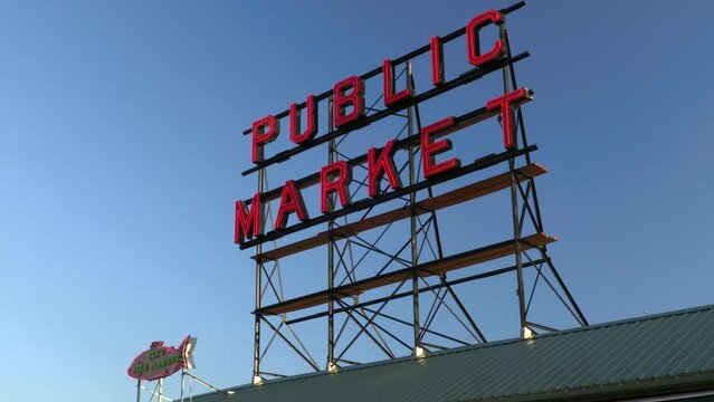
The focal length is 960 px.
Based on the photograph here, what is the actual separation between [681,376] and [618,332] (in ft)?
16.9

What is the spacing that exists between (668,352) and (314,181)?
1924 cm

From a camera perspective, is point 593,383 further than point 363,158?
No

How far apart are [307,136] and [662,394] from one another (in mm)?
22185

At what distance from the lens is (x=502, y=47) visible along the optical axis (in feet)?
111

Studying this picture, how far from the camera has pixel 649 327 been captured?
2466 centimetres

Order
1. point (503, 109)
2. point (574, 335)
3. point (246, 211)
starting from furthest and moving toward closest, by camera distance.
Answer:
point (246, 211) → point (503, 109) → point (574, 335)

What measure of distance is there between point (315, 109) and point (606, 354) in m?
19.9

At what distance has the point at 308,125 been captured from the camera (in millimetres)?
39812

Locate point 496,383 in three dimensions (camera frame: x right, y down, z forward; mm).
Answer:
(3559, 4655, 24391)

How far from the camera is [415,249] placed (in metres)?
34.8

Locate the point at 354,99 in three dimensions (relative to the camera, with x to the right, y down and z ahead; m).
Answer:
(-0.09, -4.07, 38.50)

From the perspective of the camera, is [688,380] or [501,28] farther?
[501,28]

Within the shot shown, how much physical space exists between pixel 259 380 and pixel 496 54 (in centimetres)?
1528

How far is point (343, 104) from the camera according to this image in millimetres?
38906

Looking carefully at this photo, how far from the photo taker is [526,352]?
26516 millimetres

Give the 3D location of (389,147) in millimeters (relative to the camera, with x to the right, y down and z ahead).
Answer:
(1213, -1987, 35844)

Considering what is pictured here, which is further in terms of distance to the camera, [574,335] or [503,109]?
[503,109]

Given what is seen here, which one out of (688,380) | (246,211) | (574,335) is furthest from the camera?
(246,211)

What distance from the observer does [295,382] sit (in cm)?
3447

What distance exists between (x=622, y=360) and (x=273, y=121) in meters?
22.6

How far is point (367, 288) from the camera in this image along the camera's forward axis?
3591 centimetres

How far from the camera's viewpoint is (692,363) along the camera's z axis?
20516 millimetres
